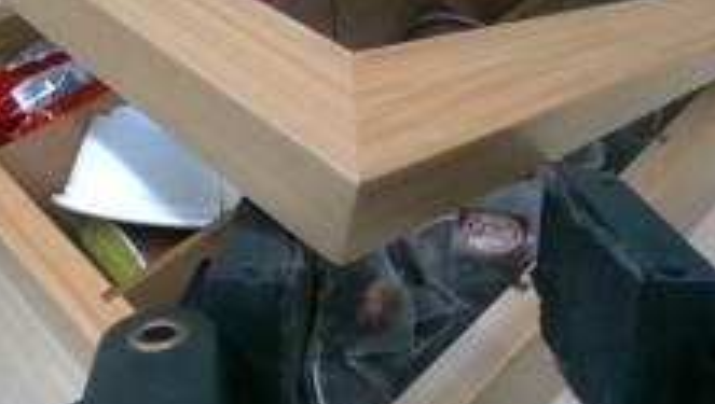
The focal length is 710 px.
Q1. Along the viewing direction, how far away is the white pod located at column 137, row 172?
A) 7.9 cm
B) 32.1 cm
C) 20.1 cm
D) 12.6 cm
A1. C

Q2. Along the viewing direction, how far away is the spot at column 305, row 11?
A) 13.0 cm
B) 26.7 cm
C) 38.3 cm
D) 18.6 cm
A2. B

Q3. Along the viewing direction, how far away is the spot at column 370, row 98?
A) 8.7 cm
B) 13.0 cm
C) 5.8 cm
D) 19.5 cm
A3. A

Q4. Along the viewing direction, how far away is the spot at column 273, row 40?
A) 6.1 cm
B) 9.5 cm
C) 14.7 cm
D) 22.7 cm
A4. B

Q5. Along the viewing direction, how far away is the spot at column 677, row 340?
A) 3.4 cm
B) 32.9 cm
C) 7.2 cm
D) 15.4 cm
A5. C

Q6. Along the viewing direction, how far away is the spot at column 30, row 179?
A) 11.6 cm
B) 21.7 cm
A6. B

